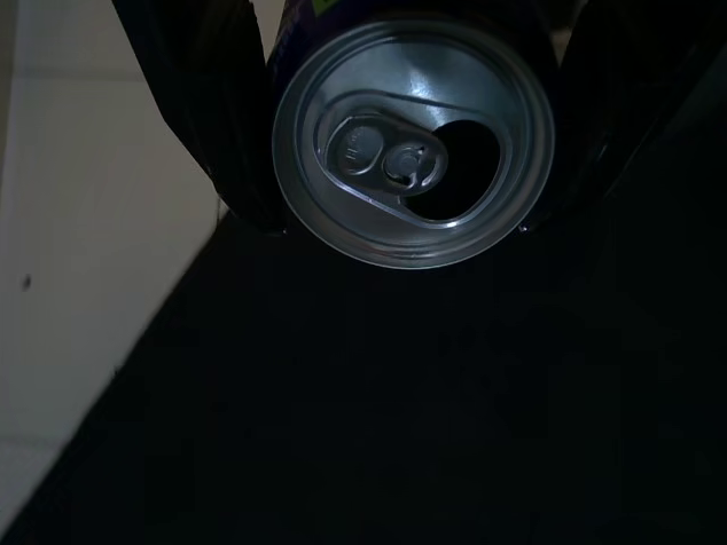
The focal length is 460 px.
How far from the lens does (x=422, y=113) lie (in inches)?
3.12

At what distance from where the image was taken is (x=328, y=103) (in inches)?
3.06

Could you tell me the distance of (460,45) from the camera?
73 millimetres

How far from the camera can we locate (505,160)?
0.083 metres

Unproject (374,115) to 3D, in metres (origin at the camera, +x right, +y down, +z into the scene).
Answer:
(0.002, -0.027, 0.079)

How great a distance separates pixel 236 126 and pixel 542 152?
0.053 metres

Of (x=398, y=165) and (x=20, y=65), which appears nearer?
(x=398, y=165)

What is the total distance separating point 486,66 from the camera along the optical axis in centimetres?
7.4

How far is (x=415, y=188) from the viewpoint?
8.6cm

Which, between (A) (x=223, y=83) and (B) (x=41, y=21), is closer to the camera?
(A) (x=223, y=83)

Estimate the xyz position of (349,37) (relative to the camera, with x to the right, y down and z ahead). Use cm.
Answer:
(-0.2, -3.6, 7.0)

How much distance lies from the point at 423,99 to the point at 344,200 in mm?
25

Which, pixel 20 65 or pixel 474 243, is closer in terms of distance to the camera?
pixel 474 243

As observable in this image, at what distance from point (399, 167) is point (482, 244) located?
26mm

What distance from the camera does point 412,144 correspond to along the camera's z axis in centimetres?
8.3

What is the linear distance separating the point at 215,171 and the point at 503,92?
0.052m

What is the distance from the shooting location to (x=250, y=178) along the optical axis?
3.27 inches

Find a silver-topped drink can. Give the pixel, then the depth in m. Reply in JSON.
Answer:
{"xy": [412, 141], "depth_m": 0.082}
